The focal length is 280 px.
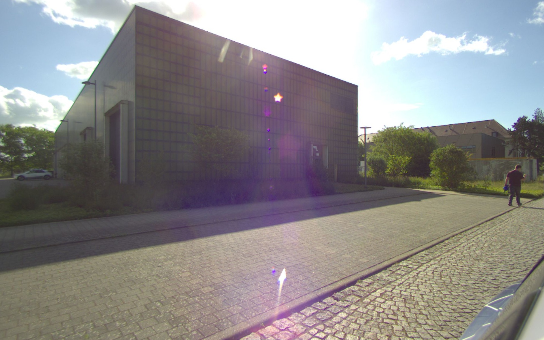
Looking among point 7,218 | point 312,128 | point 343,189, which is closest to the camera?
point 7,218

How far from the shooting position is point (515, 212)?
10.2 m

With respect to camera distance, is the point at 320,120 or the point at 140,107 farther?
the point at 320,120

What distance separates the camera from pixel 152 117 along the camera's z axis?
16.5 m

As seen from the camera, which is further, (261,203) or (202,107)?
(202,107)

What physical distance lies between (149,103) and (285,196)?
31.4 ft

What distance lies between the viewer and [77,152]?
984 centimetres

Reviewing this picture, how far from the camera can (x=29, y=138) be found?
70.2m

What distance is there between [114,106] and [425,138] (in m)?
35.8

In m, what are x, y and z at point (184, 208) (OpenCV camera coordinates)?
(-3.06, 1.48, 10.23)

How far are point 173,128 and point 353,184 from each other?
44.0 ft

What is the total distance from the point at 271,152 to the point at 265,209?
12804 mm

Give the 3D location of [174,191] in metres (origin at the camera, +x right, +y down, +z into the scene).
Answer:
(-3.66, 0.94, 11.03)

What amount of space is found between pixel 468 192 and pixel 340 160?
12.5 meters

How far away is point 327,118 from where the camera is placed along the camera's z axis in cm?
2722

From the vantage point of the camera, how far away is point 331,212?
9.49m

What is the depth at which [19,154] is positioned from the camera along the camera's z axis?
68512mm

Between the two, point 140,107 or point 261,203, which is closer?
point 261,203

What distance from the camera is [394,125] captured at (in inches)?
1457

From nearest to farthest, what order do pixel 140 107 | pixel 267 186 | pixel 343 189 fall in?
1. pixel 267 186
2. pixel 140 107
3. pixel 343 189

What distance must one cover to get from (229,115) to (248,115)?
1.62 meters

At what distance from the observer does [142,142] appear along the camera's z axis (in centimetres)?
1605

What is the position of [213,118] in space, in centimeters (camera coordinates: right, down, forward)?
(-375, -314, 1909)
